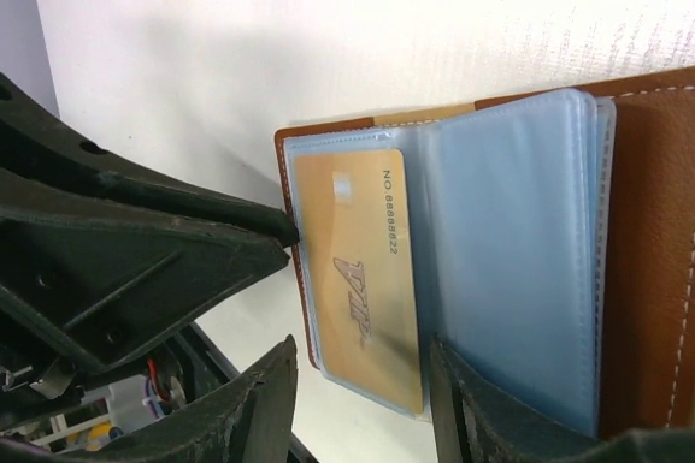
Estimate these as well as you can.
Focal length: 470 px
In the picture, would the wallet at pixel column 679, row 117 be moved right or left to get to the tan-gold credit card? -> Left.
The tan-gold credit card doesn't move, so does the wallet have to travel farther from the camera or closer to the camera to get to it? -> Farther.
